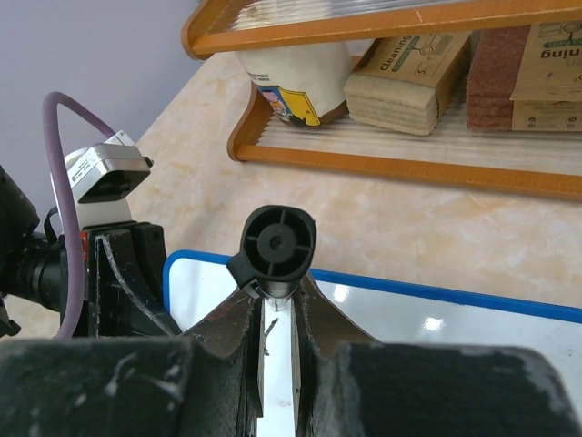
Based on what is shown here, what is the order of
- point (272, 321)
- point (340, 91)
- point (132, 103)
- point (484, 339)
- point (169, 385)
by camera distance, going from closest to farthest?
1. point (169, 385)
2. point (484, 339)
3. point (272, 321)
4. point (340, 91)
5. point (132, 103)

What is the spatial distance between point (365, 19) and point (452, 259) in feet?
0.721

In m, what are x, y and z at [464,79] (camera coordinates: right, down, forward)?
(0.186, -0.152, 0.379)

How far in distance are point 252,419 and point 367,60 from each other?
0.387m

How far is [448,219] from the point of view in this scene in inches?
13.51

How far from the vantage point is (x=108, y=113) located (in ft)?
2.087

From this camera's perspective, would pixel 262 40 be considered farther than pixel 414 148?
No

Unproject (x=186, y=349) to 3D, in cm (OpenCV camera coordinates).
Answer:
(-1.1, 1.4, 3.9)

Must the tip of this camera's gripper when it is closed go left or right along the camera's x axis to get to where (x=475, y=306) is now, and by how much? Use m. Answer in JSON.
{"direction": "right", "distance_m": 0.091}

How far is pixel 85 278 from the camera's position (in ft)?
0.803

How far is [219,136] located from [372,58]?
0.262 metres

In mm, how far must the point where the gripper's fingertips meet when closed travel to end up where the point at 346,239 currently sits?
235

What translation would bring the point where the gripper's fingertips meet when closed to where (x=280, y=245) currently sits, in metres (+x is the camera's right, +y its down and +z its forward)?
(0.002, -0.015, -0.074)

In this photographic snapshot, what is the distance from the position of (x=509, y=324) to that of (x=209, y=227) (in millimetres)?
368

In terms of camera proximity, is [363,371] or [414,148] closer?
[363,371]

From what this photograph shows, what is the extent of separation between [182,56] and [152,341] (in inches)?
30.75

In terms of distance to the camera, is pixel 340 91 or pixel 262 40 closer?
pixel 262 40

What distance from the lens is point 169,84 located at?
704mm

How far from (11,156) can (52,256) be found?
0.396 meters

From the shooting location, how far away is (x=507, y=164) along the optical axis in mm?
335

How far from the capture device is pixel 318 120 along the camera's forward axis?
1.430 ft

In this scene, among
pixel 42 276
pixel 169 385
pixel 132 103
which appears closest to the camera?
pixel 169 385

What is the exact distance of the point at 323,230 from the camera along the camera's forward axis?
0.394 m

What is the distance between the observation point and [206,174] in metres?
0.520

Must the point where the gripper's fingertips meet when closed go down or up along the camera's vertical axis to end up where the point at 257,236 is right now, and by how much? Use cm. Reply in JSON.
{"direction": "up", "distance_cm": 1.7}

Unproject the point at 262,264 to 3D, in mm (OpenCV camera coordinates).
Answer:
(-6, 9, 76)

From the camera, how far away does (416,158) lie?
14.83 inches
